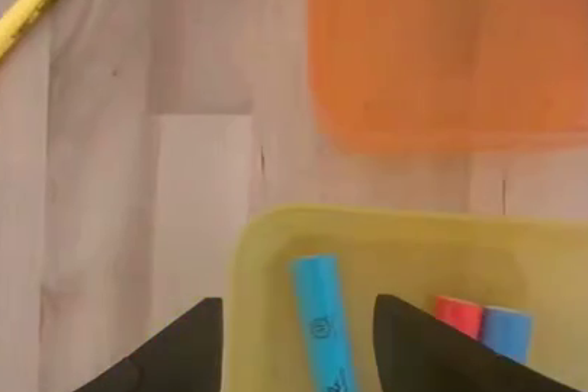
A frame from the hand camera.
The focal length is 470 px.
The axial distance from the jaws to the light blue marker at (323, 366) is 0.047 m.
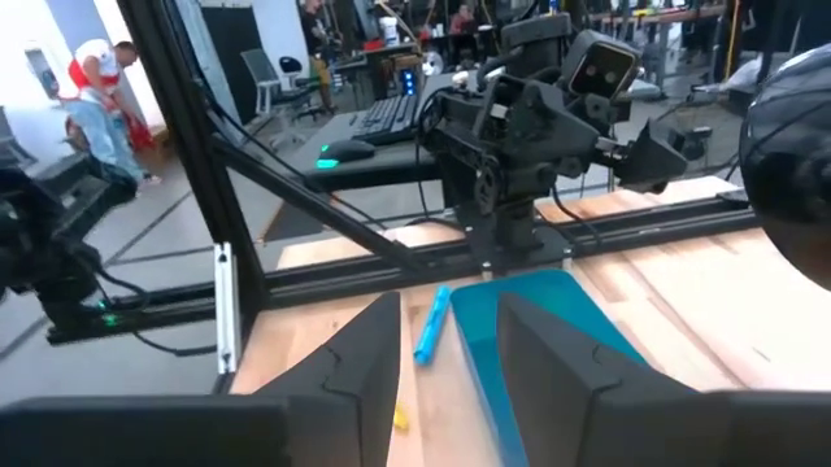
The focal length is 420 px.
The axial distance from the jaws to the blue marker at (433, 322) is 0.314 m.
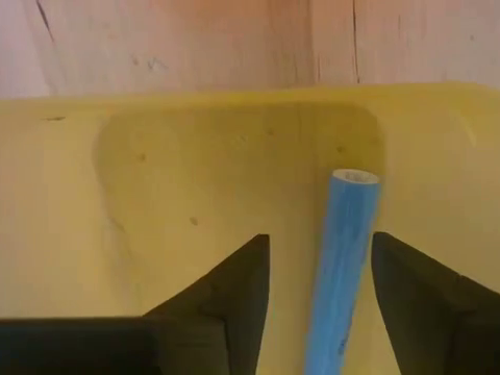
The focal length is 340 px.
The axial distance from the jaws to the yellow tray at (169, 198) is 0.028 m.
